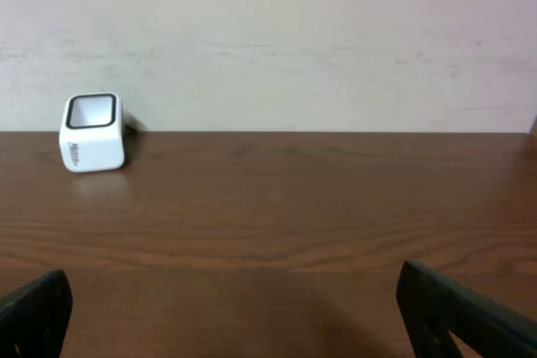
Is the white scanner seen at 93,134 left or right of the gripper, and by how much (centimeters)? About 19.0cm left.
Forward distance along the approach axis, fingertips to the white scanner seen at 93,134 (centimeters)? 36.2cm forward.
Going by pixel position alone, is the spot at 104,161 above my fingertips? Yes.
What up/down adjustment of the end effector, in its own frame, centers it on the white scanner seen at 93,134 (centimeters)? It's 6.1cm down in the gripper's frame.
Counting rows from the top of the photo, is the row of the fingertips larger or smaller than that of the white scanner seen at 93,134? The row number is larger for the fingertips.
